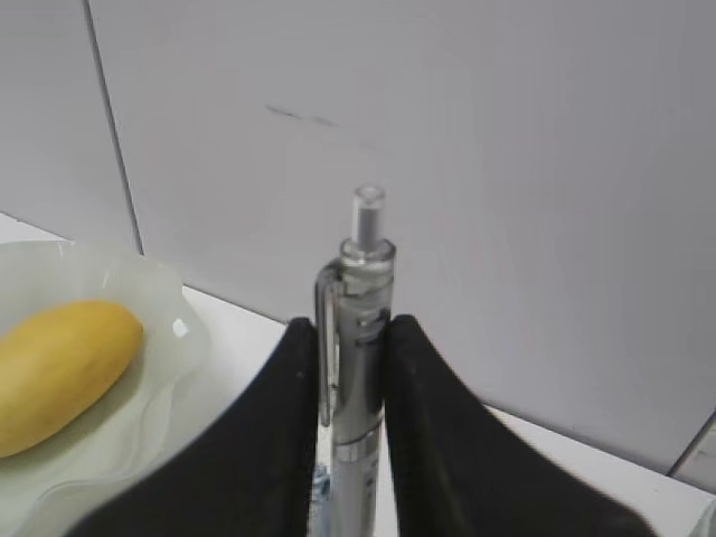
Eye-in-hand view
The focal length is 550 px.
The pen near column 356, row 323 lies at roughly 10.3 cm from the camera.
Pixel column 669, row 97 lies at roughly 21.1 cm from the camera.
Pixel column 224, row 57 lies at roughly 29.3 cm from the camera.
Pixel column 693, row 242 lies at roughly 23.7 cm from the camera.
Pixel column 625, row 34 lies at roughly 20.7 cm from the camera.
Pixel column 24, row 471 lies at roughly 30.0 cm from the camera.
